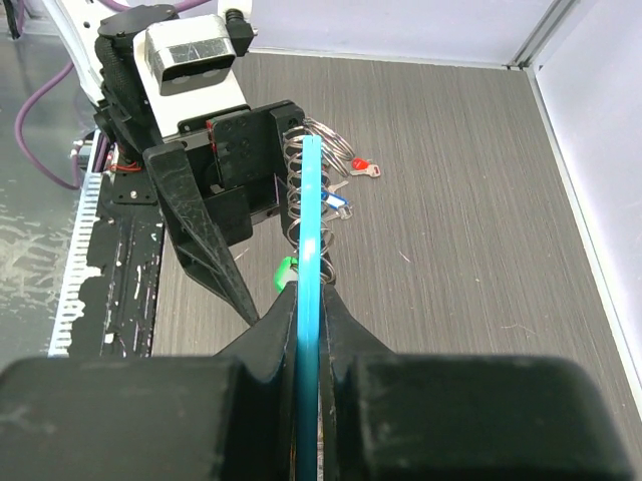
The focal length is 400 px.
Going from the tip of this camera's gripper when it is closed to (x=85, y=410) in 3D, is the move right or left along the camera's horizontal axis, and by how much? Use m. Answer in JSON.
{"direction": "left", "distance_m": 0.017}

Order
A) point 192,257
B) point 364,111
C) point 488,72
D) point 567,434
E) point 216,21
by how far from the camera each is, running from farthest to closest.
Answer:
point 488,72
point 364,111
point 192,257
point 216,21
point 567,434

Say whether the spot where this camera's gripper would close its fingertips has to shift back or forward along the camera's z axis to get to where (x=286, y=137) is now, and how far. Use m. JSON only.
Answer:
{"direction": "forward", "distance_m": 0.102}

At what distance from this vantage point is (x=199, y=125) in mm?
244

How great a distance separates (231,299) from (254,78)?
1.976 ft

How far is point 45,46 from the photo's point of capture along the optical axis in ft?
2.32

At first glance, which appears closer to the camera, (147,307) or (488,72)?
(147,307)

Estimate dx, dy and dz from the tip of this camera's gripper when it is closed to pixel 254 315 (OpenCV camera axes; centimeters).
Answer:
(-3.6, 2.6, 9.5)

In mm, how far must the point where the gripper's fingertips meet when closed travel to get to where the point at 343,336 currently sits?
57

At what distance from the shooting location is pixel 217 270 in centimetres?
24.8

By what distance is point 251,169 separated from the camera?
0.886 ft

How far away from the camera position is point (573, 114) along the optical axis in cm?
74.3

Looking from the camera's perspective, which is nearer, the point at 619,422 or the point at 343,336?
the point at 343,336

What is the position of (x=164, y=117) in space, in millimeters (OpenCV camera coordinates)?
(-92, -77, 238)

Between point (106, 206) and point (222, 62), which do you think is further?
point (106, 206)

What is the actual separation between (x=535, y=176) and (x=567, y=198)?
0.226 ft

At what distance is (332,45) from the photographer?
0.83 meters

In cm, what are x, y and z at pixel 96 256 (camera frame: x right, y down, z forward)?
(-31.9, 1.6, 57.0)

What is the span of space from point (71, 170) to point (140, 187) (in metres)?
0.12

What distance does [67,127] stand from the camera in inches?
25.58

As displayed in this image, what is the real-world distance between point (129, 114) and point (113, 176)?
0.34 metres

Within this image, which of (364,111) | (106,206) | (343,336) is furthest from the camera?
(364,111)

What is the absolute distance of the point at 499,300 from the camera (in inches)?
24.43

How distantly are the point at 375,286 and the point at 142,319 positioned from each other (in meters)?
0.34

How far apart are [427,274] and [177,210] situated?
18.73 inches

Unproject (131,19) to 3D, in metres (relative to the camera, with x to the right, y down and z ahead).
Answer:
(-0.124, -0.152, 0.263)

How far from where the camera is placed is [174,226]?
252mm
